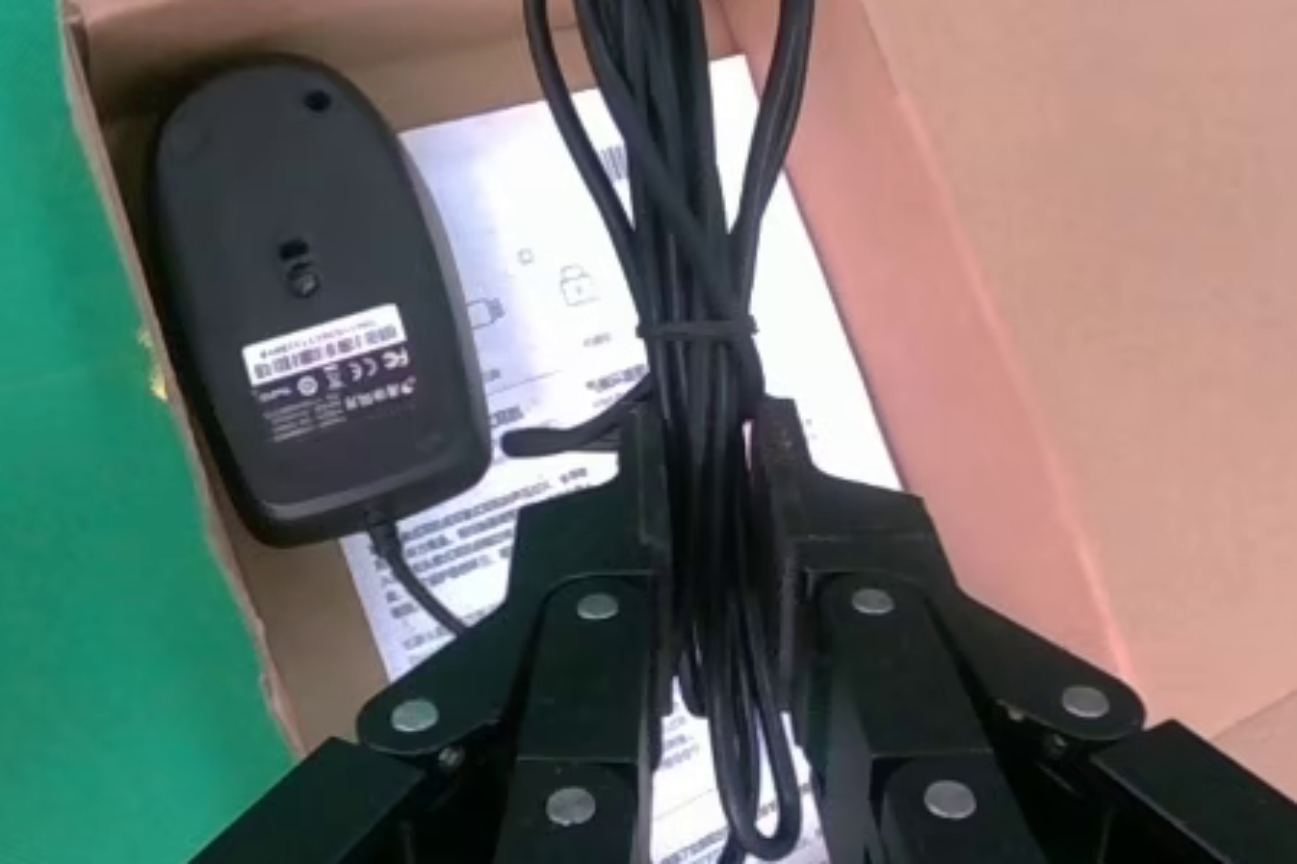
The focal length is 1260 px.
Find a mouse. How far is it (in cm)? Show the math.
Pixel: (310, 307)
Opposite edges: (231, 68), (382, 523)
Size in pixels = sqrt((382 - 231)^2 + (523 - 68)^2) = 479 px
Physical size ≈ 9.9 cm
Distance from the camera = focal length * physical size / size in pixels = 1260 * 9.9 / 479 = 26.0 cm
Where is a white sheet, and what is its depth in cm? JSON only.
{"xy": [553, 206], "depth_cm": 32.1}
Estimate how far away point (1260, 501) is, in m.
0.315
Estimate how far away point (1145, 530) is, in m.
0.303
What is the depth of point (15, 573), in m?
0.260
